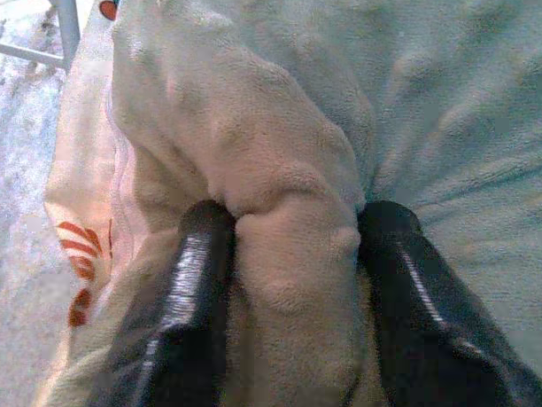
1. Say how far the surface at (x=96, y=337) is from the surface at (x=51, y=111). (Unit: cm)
67.2
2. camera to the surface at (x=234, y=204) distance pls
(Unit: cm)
8.3
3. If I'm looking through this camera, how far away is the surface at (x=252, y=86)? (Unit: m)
0.077
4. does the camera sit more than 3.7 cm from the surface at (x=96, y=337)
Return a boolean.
true
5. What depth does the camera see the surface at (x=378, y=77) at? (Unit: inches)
3.6
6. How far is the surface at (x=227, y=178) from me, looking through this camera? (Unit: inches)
3.3
